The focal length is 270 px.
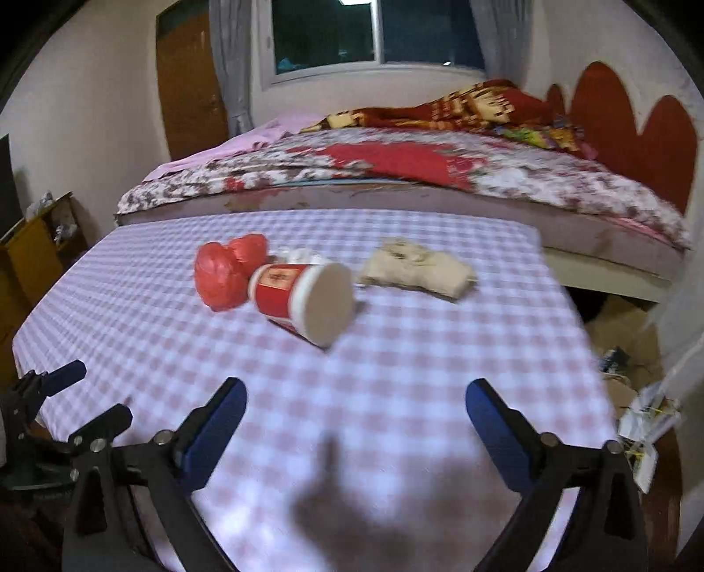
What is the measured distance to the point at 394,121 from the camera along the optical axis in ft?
3.440

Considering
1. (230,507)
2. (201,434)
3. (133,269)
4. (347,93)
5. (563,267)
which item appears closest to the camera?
(201,434)

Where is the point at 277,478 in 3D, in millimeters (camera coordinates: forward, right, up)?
(148, -51, -117)

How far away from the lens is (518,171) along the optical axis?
428 mm

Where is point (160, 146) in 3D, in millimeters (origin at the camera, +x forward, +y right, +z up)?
(1745, -1840, 1495)

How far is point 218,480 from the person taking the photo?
14.4 cm

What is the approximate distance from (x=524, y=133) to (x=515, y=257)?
1025mm

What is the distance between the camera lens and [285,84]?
56.49 inches

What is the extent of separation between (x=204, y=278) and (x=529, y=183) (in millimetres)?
574

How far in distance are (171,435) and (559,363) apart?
0.890ft

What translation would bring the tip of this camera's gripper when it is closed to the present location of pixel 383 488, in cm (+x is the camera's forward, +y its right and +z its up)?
(1.0, 1.7, -7.9)

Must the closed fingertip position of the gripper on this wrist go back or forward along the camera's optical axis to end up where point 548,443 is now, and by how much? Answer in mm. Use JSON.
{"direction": "back", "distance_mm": 69}

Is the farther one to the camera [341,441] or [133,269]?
[133,269]

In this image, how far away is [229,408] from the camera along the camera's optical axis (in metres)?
0.091

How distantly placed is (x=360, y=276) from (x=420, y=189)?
28.7cm

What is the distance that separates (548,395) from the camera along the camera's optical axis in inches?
6.60

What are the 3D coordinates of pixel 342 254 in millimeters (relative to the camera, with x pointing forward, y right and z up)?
(350, -16, 64)

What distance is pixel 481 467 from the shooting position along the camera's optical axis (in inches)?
5.49

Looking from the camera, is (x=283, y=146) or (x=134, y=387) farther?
(x=283, y=146)

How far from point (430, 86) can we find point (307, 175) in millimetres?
1553

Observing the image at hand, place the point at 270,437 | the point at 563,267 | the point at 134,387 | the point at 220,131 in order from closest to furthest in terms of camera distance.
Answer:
the point at 270,437, the point at 134,387, the point at 563,267, the point at 220,131

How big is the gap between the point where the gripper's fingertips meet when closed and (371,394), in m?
0.074

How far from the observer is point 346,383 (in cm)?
20.6

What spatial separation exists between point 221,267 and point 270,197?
33.0 centimetres

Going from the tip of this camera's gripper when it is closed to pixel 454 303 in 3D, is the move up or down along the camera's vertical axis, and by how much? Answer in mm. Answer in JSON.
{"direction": "up", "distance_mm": 37}

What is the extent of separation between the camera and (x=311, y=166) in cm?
50.5

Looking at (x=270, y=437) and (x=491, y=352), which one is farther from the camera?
(x=491, y=352)
